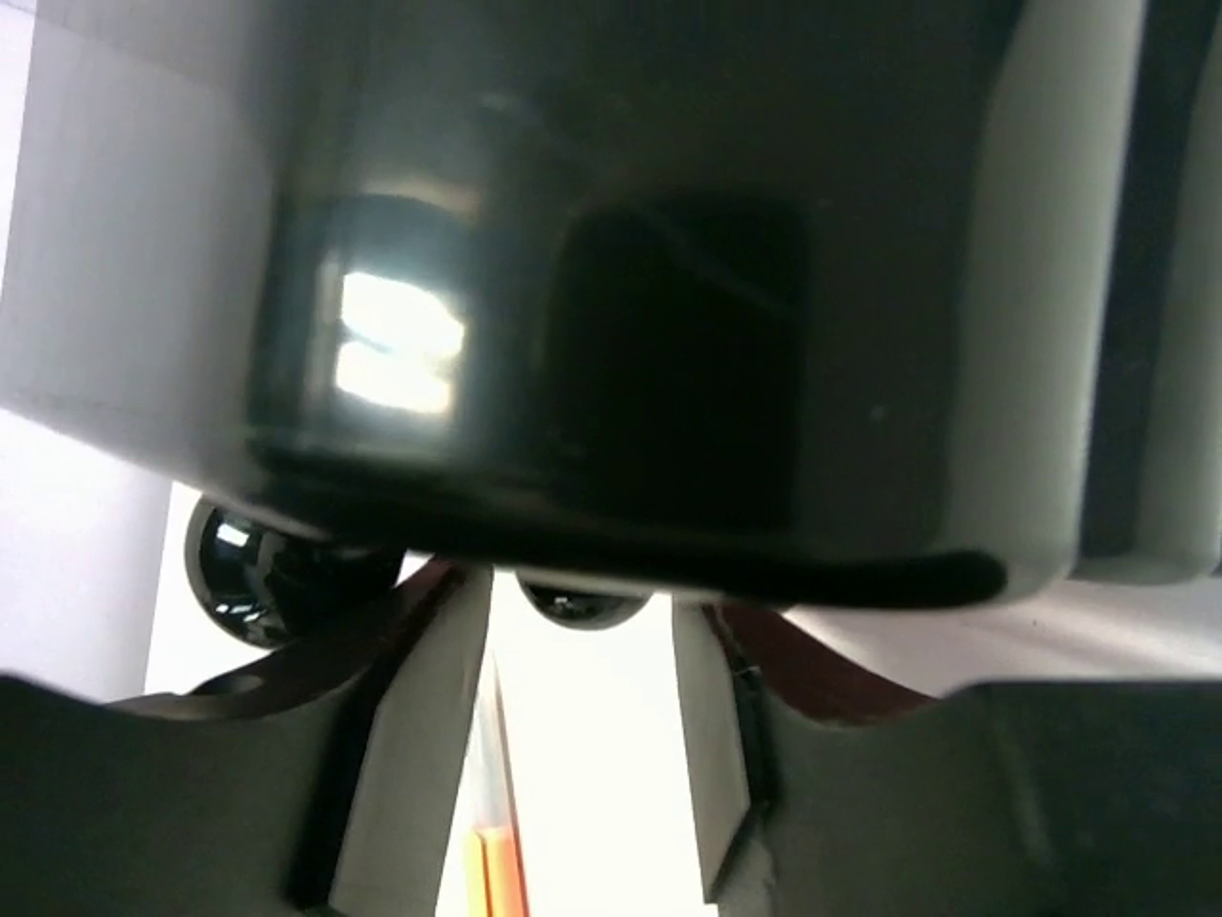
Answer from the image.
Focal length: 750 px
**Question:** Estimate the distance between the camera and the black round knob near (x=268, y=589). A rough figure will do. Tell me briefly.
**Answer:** Close to 103 millimetres.

